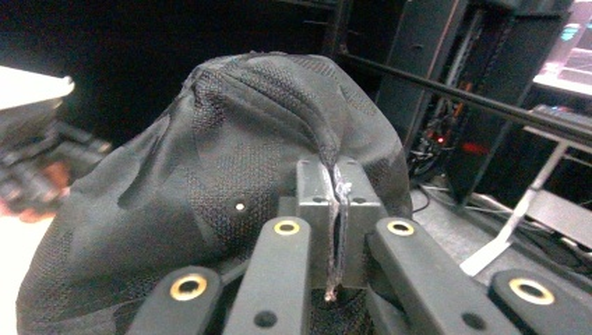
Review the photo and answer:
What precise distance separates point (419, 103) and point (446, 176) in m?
0.869

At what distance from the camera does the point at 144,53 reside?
1069 millimetres

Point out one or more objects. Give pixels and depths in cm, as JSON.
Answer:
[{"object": "cap", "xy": [231, 173], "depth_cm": 12.3}]

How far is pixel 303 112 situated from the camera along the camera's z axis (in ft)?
0.436

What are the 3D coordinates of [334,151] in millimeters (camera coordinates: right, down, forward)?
(16, -7, 126)

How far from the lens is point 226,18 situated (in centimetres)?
117.4

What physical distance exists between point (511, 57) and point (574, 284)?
3.862 feet

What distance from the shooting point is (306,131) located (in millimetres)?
134

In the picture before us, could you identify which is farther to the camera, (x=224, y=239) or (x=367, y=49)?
(x=367, y=49)

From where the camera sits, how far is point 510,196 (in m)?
1.890

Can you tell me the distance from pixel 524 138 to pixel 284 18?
1.566 metres

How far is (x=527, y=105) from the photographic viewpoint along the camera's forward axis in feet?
4.570

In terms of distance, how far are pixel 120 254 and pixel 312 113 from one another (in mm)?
95

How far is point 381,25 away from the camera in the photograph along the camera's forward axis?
146.0cm

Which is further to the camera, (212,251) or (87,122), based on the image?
(87,122)

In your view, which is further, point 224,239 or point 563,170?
point 563,170

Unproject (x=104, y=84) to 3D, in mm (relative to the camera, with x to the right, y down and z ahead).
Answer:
(-665, -288, 1047)

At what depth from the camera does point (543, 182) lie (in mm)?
1411
